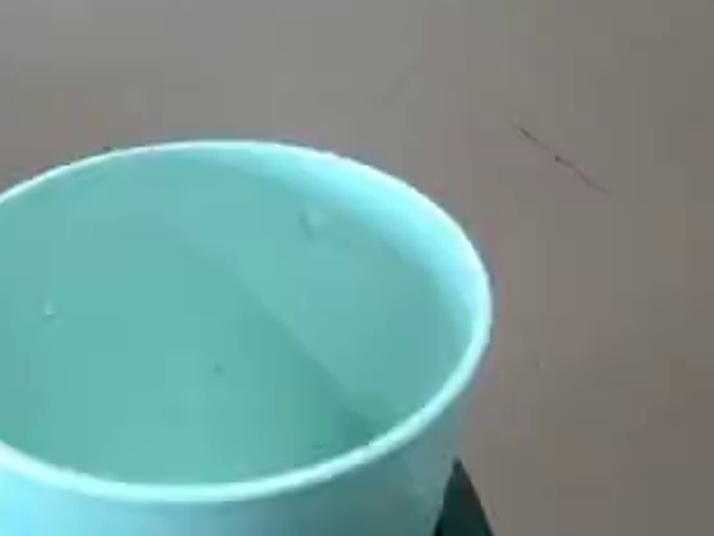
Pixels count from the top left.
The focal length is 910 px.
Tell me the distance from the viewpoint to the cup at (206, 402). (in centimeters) 15.6 cm.
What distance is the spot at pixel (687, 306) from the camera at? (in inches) 9.7 in.
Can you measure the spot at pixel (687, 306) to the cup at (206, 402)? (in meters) 0.143 m.
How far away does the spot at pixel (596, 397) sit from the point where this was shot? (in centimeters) 22.1 cm.
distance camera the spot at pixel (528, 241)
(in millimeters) 260 mm.
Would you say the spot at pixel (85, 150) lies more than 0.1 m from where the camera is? Yes.
